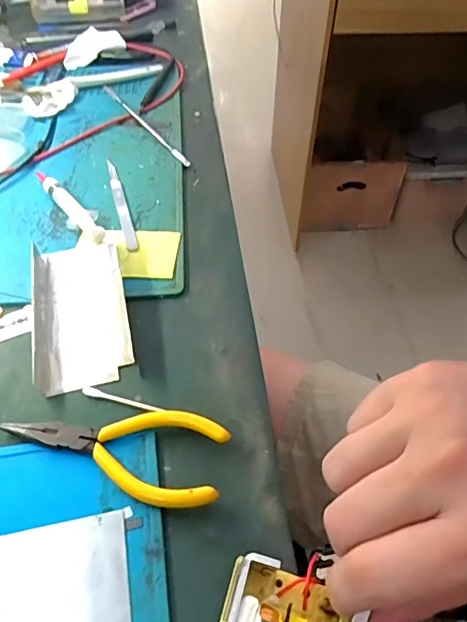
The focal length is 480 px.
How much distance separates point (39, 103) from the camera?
50.6 centimetres

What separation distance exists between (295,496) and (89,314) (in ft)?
1.107

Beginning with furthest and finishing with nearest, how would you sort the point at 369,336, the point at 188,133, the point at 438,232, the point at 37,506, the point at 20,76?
1. the point at 438,232
2. the point at 369,336
3. the point at 20,76
4. the point at 188,133
5. the point at 37,506

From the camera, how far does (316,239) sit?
150.8cm

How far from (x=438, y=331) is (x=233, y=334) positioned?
111.8 cm

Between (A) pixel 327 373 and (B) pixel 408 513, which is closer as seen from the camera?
(B) pixel 408 513

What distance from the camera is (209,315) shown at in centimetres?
33.9

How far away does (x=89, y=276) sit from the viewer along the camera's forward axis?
1.176 feet

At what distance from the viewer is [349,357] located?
4.105 feet

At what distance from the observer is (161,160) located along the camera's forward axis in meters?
0.455

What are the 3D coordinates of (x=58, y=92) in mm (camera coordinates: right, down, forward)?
(-194, -242, 524)

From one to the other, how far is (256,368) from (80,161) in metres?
0.281

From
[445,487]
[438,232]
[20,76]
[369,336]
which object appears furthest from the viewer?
[438,232]

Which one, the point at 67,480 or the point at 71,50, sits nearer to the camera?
the point at 67,480

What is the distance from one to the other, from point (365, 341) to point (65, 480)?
3.662 feet

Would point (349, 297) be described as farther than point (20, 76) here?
Yes

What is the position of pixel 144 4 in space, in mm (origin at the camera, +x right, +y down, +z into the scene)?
(-129, -445, 687)

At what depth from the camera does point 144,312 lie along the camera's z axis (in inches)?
13.37

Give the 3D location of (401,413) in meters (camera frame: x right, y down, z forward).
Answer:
(0.064, 0.039, 0.181)

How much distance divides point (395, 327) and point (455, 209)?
501mm

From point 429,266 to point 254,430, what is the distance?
4.110 ft

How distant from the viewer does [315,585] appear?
0.224 meters

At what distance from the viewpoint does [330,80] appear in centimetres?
140.5
